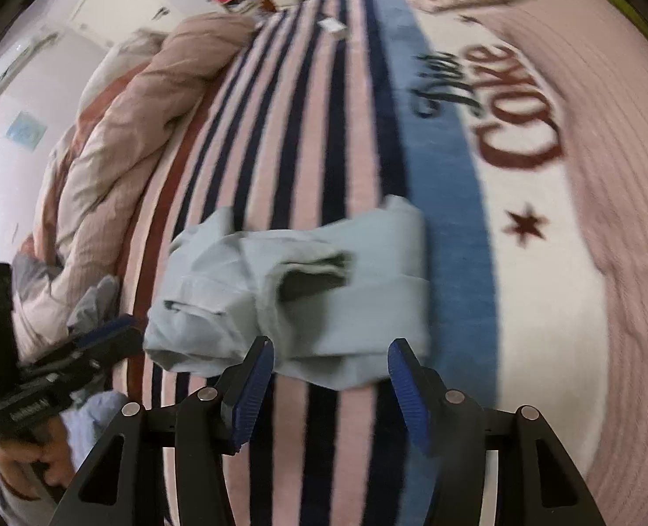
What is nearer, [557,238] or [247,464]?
[557,238]

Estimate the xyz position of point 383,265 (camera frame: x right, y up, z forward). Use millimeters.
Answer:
(43, -1, 191)

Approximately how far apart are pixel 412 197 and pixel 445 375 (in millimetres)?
155

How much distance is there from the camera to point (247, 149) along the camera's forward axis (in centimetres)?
38.1

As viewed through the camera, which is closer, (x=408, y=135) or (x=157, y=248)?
(x=408, y=135)

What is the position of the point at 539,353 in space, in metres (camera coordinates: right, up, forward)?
(0.158, -0.065, 0.144)

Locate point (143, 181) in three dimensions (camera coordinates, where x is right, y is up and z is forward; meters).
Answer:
(-0.438, 0.204, 0.529)

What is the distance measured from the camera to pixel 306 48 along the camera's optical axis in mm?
423

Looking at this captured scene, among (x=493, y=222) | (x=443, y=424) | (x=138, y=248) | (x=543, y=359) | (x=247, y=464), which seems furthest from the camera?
(x=138, y=248)

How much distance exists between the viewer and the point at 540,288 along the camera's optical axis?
15.6 cm

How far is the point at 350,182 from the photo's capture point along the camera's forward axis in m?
0.270

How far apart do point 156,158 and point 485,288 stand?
28.41 inches

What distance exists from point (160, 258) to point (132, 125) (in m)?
0.341

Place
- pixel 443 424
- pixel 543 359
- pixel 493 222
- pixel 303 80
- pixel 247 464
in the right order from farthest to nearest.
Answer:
pixel 303 80, pixel 247 464, pixel 493 222, pixel 543 359, pixel 443 424

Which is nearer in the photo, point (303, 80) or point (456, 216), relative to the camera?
point (456, 216)

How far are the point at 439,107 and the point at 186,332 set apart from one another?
0.345 m

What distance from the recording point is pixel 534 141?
0.180m

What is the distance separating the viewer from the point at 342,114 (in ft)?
1.011

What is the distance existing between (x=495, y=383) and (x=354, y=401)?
11.5 cm

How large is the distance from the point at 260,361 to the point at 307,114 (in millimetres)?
345

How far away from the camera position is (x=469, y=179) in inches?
8.23

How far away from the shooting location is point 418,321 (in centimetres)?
17.3

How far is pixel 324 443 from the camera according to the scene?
199 millimetres
